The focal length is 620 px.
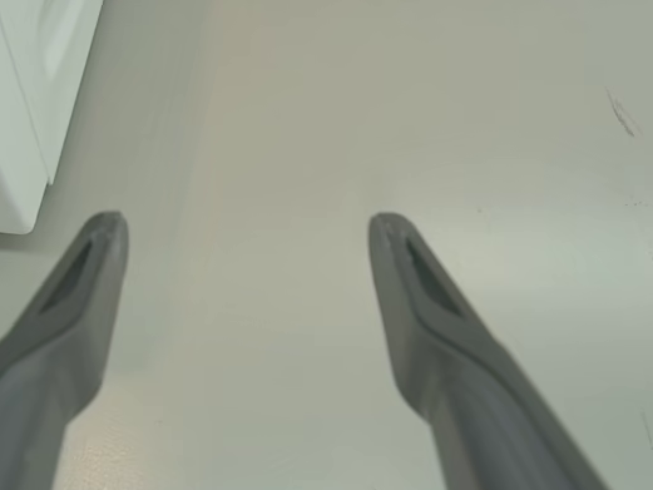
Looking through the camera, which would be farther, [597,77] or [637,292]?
[597,77]

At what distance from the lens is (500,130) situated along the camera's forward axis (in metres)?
0.53

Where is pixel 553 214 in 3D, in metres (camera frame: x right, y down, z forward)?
(0.167, -0.024, 0.500)

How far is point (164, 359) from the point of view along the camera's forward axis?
14.80 inches

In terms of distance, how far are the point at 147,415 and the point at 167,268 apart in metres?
0.10

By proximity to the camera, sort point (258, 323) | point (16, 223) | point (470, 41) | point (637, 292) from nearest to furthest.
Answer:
point (16, 223), point (258, 323), point (637, 292), point (470, 41)

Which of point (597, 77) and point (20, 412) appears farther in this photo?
point (597, 77)

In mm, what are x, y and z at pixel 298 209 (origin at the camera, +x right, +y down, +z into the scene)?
(-22, -27, 453)

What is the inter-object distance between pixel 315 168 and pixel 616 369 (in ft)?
0.80

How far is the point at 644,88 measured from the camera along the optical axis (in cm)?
59.5

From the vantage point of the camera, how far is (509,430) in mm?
77

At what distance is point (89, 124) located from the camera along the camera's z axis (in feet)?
1.48

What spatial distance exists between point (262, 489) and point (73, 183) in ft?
0.80

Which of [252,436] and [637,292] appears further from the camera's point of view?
[637,292]

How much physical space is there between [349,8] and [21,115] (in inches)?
13.78

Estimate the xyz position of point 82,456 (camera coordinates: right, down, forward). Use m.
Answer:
(-0.139, 0.120, 0.337)

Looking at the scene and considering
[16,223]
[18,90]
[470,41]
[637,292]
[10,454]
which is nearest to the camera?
[10,454]

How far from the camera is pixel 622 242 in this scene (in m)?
0.50

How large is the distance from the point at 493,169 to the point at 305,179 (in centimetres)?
15.2

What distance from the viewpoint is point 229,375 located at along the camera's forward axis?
0.38 metres

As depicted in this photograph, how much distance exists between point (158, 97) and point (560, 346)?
13.61 inches

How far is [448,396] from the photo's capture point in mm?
84

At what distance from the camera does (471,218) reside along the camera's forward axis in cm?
48.1
